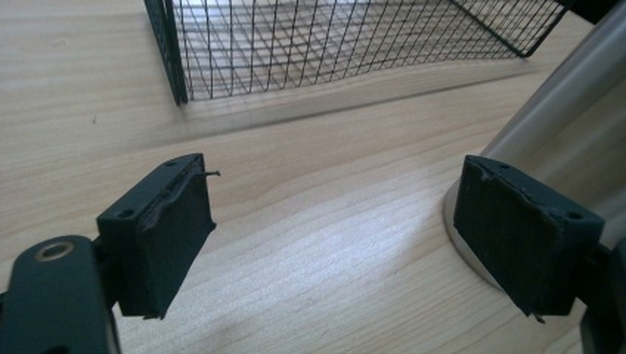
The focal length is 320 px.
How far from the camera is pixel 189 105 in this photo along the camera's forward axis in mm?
219

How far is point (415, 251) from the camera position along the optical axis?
18.0cm

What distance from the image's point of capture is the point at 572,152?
12.8 cm

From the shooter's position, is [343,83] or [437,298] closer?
[437,298]

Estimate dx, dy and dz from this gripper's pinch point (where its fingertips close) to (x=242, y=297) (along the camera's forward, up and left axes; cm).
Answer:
(3.9, -5.5, 4.3)

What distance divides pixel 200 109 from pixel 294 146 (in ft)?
0.23

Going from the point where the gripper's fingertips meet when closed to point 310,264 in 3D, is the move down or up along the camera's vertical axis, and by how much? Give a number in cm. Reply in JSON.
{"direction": "down", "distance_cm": 4.3}

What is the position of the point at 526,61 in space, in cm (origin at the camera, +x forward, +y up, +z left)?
(33.8, 12.4, -22.7)

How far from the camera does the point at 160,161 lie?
0.19 metres

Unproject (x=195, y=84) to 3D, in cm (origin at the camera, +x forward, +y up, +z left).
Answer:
(23.1, 6.7, 8.5)

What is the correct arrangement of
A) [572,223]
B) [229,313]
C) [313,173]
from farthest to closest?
[313,173] > [229,313] > [572,223]

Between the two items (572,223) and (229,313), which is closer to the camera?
(572,223)

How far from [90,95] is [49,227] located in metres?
0.10

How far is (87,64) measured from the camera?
228 mm

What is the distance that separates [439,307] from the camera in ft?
0.53

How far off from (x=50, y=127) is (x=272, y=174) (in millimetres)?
136

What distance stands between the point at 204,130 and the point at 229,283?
10.3 cm

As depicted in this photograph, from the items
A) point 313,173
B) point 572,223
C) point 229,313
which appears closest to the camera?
point 572,223

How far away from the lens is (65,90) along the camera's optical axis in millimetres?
209

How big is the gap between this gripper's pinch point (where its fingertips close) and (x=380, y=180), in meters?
0.10

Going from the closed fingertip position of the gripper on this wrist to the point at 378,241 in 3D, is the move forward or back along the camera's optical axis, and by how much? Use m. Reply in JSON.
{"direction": "forward", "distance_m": 0.069}

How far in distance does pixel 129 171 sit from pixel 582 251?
0.651 feet

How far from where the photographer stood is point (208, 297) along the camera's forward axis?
14.9cm

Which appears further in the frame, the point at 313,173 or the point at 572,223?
the point at 313,173

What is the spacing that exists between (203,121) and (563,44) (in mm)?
424

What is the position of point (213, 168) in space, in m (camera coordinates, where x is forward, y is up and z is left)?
(0.192, 0.005, 0.060)

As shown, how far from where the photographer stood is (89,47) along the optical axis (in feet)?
0.78
